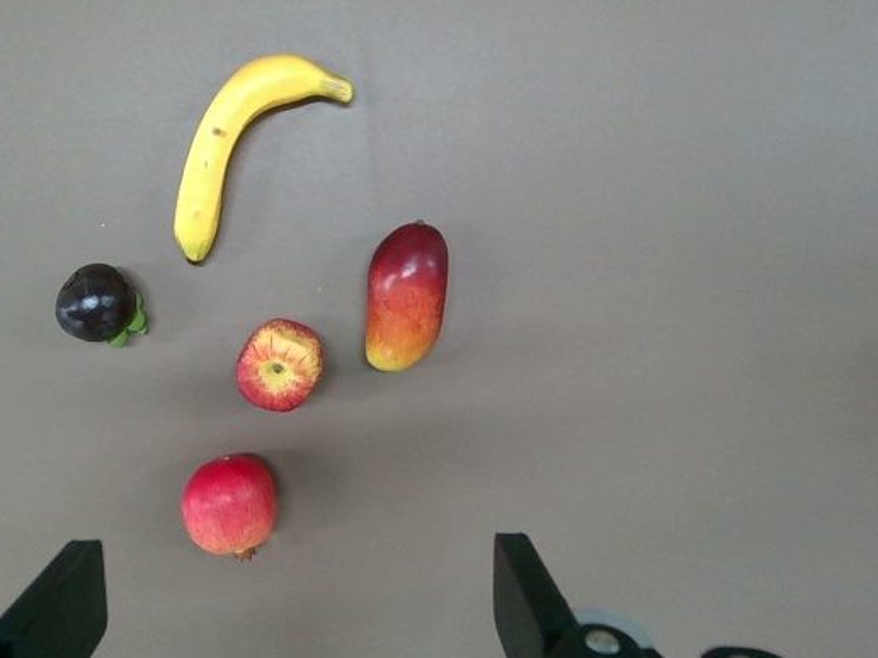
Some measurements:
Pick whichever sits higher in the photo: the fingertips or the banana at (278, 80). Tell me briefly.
The banana at (278, 80) is higher in the photo.
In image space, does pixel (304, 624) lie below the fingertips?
Yes.
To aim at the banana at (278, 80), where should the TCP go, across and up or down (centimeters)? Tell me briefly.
I'd say 4.2cm to the left and 20.1cm up.
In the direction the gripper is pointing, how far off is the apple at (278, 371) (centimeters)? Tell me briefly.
34.7cm along the approach axis.
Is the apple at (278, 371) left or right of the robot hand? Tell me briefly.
Left, that's it.
